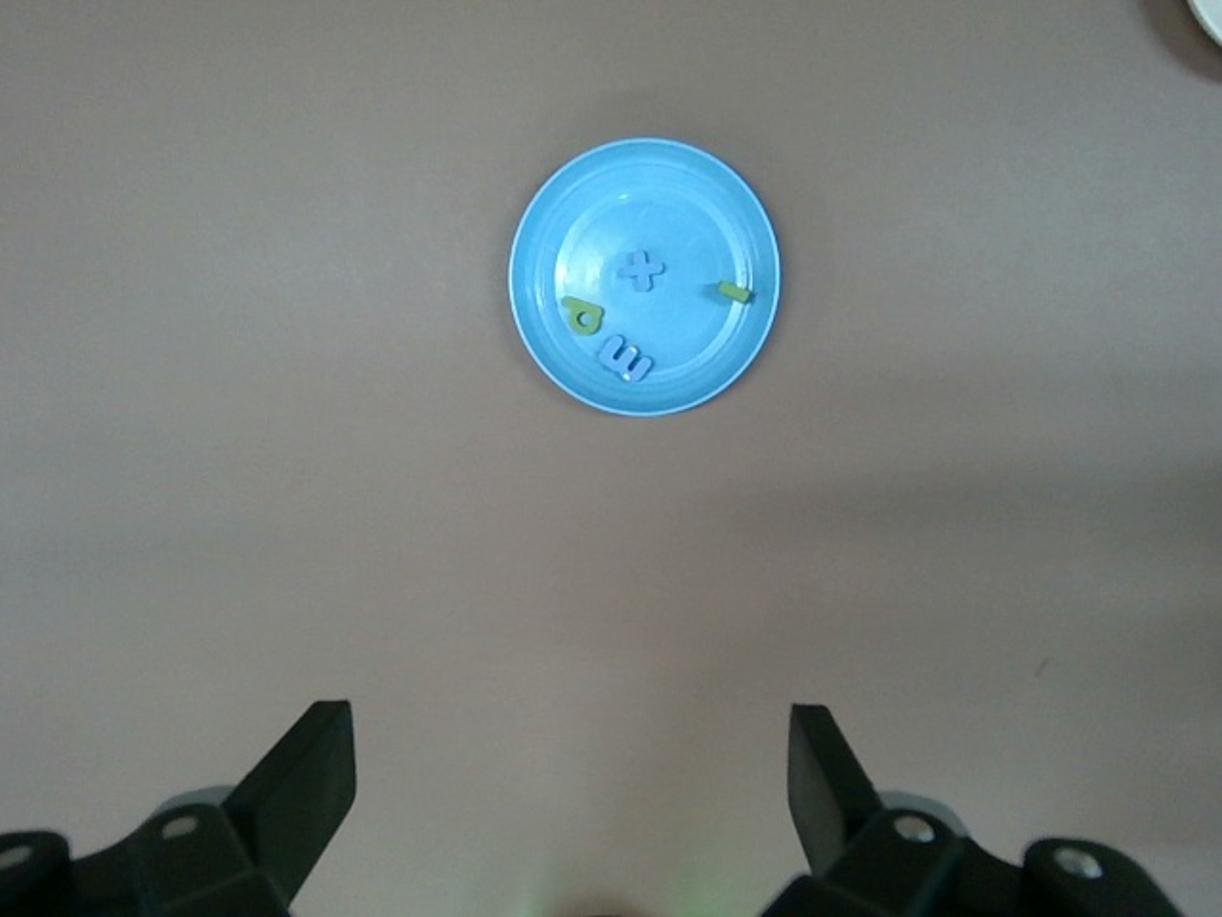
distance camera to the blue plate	55 centimeters
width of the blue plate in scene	20 centimeters
